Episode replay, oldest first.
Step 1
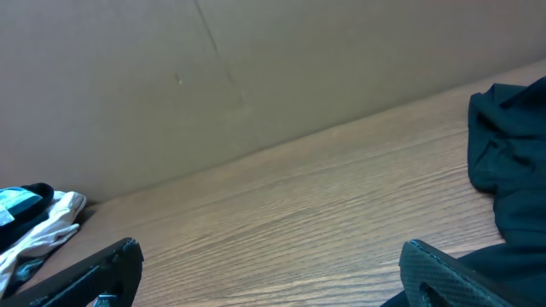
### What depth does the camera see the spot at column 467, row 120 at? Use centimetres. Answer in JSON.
{"estimate_cm": 44.6}

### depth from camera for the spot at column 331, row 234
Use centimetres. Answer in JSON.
{"estimate_cm": 34.5}

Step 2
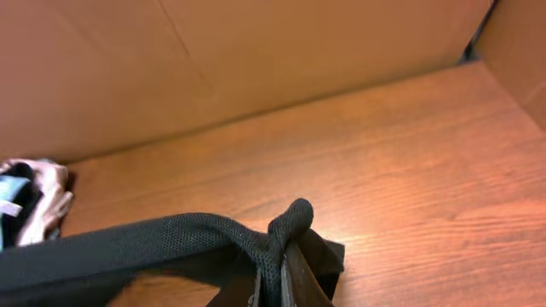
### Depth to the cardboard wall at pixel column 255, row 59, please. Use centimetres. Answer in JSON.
{"estimate_cm": 59.9}

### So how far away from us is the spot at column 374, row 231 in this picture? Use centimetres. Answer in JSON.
{"estimate_cm": 55.4}

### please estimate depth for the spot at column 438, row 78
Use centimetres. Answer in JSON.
{"estimate_cm": 70.9}

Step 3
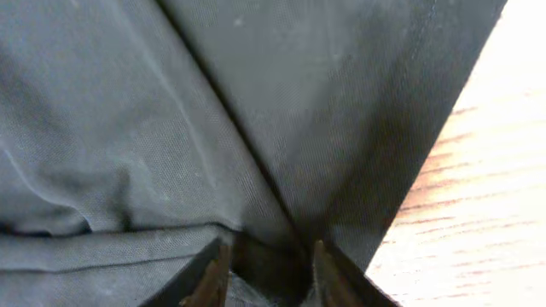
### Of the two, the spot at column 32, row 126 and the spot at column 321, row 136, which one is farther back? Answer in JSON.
{"estimate": "spot at column 32, row 126"}

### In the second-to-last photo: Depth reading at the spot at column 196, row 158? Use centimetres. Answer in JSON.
{"estimate_cm": 74.3}

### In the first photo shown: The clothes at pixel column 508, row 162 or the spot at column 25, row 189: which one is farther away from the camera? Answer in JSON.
{"estimate": "spot at column 25, row 189"}

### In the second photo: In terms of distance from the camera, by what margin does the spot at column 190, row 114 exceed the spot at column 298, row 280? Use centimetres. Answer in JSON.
{"estimate_cm": 66.0}

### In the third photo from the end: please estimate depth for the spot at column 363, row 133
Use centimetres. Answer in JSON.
{"estimate_cm": 54.2}

